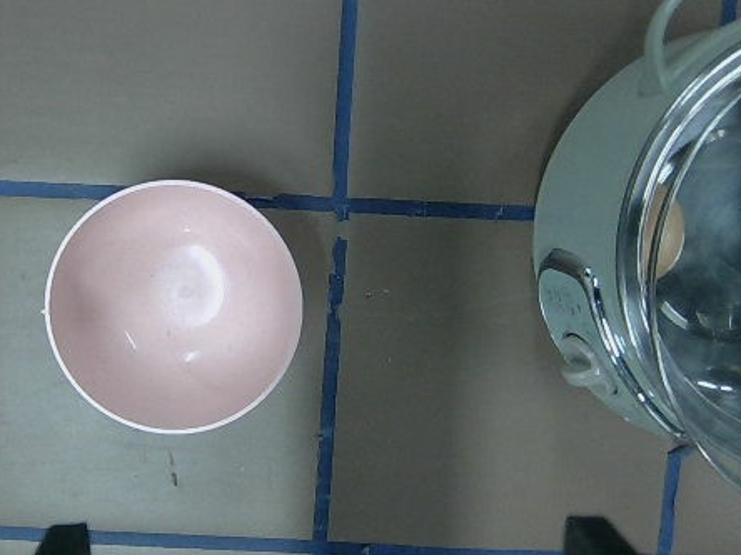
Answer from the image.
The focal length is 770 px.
Between the bowl at (174,287) and the pot at (641,145), the distance is 28.7 centimeters.
Between the pot and the bowl, the one lying at greater depth is the bowl.
The real width of the bowl is roughly 15.0 centimeters.
